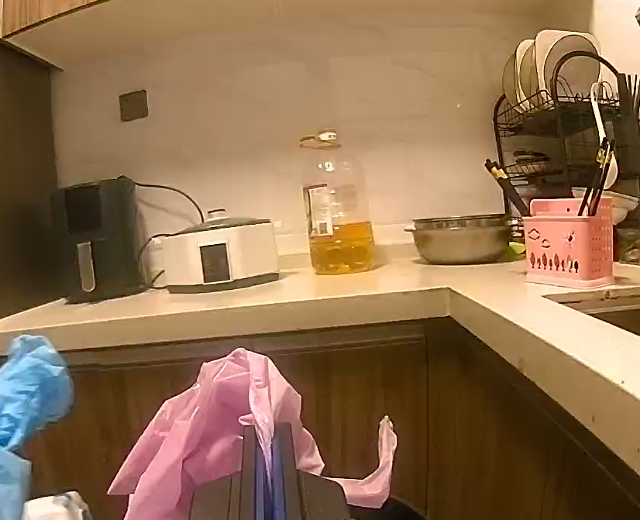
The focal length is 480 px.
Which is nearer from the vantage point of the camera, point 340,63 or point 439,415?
point 439,415

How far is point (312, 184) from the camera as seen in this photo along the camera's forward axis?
112.2 cm

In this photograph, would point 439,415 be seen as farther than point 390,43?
No

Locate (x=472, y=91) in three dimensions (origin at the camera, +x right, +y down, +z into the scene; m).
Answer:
(0.452, -0.501, 1.303)

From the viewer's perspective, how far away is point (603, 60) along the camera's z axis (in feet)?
2.978

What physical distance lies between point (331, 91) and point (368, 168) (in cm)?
24.3

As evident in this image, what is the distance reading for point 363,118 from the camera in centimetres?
131.0

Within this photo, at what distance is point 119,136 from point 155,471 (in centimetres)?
137.4

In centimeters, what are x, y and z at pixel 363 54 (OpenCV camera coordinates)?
(13.7, -59.5, 129.5)

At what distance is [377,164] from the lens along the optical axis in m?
1.318

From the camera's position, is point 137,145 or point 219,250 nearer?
point 219,250

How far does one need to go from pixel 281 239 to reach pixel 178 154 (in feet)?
1.268

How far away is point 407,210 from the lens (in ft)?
4.348

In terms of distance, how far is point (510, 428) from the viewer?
21.74 inches

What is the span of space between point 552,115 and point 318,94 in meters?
0.637

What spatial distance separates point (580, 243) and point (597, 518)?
0.440 metres

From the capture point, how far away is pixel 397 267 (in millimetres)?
1144

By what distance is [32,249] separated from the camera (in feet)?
3.699

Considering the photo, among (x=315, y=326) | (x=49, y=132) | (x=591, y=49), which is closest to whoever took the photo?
(x=315, y=326)

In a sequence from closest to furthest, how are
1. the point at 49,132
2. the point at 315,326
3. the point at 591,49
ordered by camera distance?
the point at 315,326
the point at 591,49
the point at 49,132

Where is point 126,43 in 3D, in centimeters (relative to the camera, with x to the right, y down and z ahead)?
(-54.2, -65.7, 123.0)

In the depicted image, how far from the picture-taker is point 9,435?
5.86 inches

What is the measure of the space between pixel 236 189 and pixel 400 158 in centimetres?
46.6
